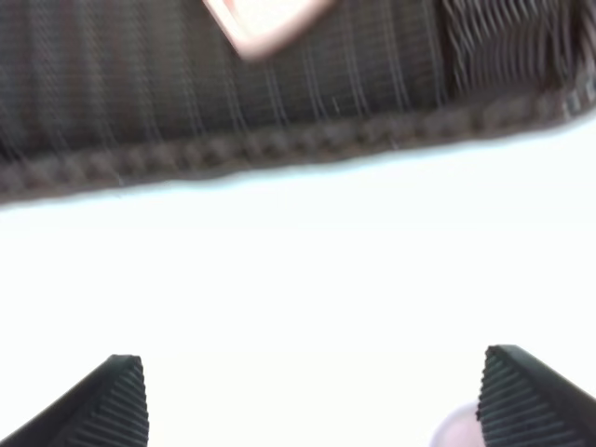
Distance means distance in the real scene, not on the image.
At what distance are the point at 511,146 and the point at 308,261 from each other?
115mm

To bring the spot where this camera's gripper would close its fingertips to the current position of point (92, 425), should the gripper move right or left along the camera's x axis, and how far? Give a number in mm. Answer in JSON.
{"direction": "left", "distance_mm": 37}

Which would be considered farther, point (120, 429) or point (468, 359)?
point (468, 359)

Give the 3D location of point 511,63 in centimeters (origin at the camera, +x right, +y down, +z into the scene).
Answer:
(10.1, -7.9, 27.5)

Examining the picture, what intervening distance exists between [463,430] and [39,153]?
25.1 centimetres

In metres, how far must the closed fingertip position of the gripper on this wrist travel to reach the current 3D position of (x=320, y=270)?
0.158

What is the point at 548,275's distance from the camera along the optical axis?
0.946 ft

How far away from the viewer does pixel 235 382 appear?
0.281 m

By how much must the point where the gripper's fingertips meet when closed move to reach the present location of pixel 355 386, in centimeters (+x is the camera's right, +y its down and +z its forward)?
(2.3, 5.0, 16.1)

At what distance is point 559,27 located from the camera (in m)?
0.269

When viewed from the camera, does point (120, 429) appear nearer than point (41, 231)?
Yes

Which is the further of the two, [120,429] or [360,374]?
[360,374]

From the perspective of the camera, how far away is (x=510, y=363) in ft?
0.350

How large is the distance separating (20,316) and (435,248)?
20.6 cm

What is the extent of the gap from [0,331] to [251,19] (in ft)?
0.642

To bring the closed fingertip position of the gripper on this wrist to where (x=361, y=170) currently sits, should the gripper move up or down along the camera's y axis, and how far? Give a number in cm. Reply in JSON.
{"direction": "up", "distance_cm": 5.8}

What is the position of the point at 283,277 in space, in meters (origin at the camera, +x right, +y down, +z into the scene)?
(-0.010, 0.025, 0.281)

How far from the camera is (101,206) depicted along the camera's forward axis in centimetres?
27.7

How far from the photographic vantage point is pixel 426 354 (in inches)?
11.29

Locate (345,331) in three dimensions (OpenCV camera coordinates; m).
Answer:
(0.021, 0.052, 0.284)

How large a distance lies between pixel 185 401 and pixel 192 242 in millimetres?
79

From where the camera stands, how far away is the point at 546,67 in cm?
27.1

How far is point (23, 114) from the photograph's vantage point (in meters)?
0.275

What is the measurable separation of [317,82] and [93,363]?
0.176m

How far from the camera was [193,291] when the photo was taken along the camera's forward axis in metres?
0.279
